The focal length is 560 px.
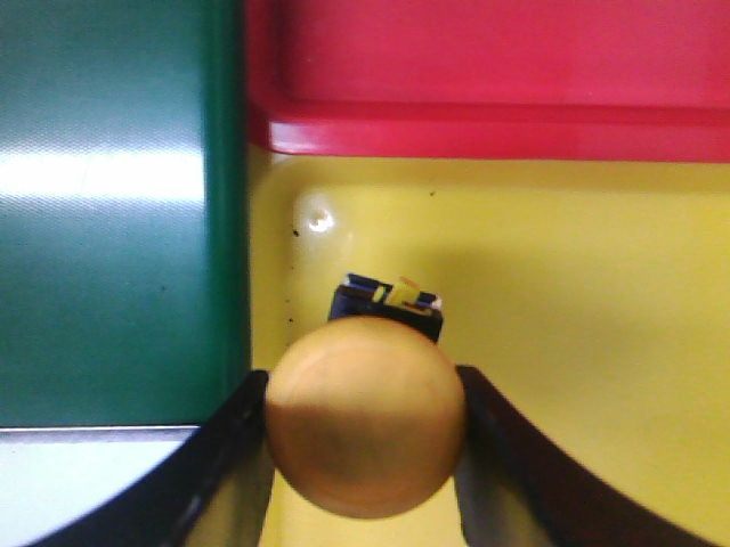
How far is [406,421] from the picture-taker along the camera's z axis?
0.302 feet

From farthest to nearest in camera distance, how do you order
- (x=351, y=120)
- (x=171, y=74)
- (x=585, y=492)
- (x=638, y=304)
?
(x=638, y=304), (x=351, y=120), (x=171, y=74), (x=585, y=492)

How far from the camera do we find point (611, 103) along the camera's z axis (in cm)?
23.5

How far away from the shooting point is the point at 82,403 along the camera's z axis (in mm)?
180

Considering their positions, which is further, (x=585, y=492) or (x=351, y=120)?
(x=351, y=120)

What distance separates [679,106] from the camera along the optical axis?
0.236 m

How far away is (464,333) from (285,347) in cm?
8.0

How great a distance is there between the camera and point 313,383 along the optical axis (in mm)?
98

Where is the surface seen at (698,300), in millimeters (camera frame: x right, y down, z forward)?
(150, 18, 252)

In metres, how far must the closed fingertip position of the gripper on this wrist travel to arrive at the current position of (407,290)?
0.027

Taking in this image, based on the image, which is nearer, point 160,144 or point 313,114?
point 160,144

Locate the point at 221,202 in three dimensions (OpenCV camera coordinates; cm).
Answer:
(-4.3, -1.8, 17.5)

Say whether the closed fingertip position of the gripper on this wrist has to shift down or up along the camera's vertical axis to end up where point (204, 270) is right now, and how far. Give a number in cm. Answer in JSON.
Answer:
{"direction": "up", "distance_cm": 2.9}

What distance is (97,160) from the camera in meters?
0.171

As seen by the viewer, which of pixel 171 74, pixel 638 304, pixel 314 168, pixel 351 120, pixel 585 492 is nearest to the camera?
pixel 585 492

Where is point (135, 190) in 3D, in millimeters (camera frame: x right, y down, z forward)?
(-69, -21, 173)

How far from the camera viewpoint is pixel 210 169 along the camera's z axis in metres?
0.173

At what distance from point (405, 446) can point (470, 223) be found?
16.8 centimetres

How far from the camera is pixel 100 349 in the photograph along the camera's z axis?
17.8cm

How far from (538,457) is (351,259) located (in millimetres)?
172

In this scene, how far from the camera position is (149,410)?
18.1cm

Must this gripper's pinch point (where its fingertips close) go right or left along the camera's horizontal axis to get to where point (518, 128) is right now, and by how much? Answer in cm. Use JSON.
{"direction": "right", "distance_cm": 5.5}

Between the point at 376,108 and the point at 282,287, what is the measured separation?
0.086m

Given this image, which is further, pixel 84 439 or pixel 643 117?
pixel 643 117

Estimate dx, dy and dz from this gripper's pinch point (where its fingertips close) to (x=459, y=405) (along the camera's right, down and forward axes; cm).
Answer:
(1.4, -0.7, -1.8)

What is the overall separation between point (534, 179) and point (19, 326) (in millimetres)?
198

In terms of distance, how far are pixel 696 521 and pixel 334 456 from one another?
0.811 feet
